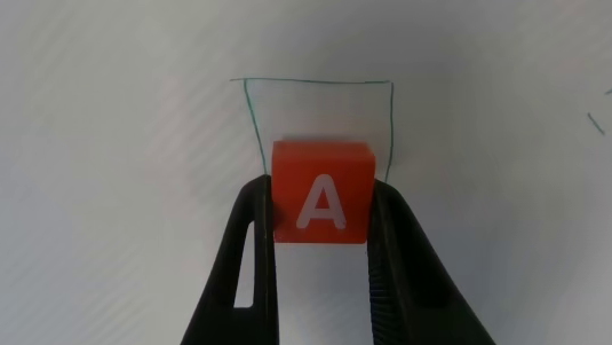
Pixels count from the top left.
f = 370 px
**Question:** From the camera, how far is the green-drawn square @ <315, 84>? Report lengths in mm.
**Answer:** It's about 119 mm away.

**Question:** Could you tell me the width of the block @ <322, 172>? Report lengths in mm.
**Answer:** Looks like 29 mm.

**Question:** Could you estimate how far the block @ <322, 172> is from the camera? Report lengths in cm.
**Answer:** 10.5 cm, roughly.

